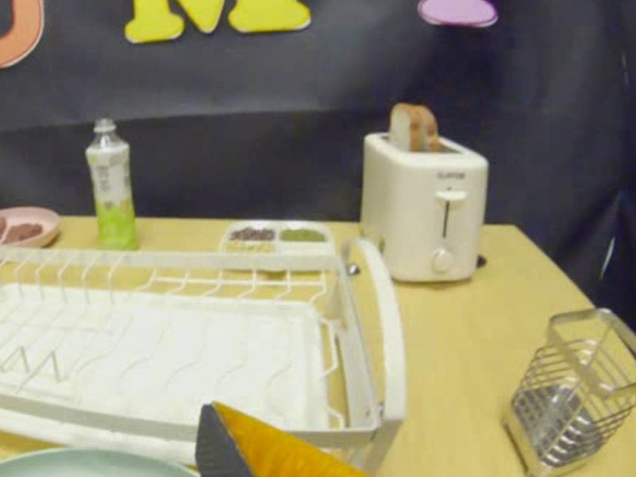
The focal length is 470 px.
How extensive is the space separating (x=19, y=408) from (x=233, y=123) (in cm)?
70.9

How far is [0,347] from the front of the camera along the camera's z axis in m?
0.334

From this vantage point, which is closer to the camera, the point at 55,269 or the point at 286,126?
the point at 55,269

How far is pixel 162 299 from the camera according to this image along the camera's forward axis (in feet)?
1.533

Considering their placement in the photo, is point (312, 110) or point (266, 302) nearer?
point (266, 302)

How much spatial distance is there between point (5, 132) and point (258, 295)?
70.1 centimetres

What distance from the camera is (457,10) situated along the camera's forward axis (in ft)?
2.581

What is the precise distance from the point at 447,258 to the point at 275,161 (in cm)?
42.5

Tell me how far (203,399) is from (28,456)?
14.1 centimetres

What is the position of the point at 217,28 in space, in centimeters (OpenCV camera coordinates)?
(-14.7, -44.0, 76.6)

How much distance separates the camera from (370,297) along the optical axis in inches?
21.56

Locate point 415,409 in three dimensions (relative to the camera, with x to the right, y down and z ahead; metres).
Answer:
(0.089, 0.143, 0.334)

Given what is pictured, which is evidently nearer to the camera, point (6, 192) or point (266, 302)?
point (266, 302)

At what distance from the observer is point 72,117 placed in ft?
2.584

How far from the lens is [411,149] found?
60.8 centimetres

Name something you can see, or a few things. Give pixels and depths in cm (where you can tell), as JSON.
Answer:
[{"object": "basket", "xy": [577, 395]}, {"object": "dish rack", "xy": [117, 338], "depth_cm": 38.6}]

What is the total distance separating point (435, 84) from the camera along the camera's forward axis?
83.7 centimetres

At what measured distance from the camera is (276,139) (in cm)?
84.1
